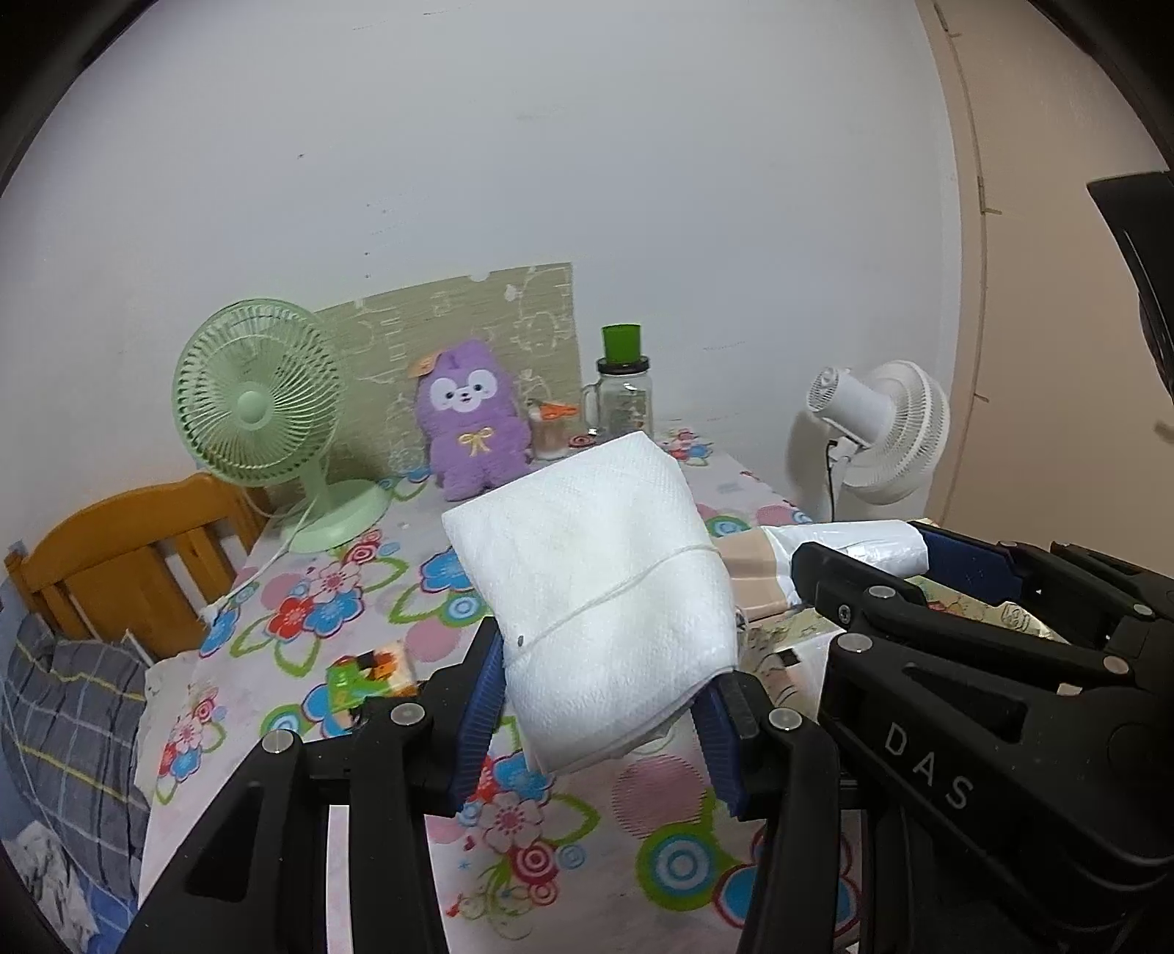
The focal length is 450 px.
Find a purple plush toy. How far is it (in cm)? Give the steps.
Position in the image: (478, 439)
Edges: (425, 435), (512, 403)
Span in the image = sqrt((512 - 425)^2 + (435 - 403)^2) = 93 px
Actual span: about 12.5 cm
Depth = focal length * actual span / span in the image = 450 * 12.5 / 93 = 60.5 cm
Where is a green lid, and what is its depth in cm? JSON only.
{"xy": [621, 339], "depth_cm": 55.6}
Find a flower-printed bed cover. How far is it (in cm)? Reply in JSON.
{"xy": [625, 853], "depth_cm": 20.5}
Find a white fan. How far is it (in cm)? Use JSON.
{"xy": [890, 415], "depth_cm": 67.8}
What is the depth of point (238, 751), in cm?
25.0
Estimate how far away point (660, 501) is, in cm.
11.5
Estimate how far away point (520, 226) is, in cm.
55.9
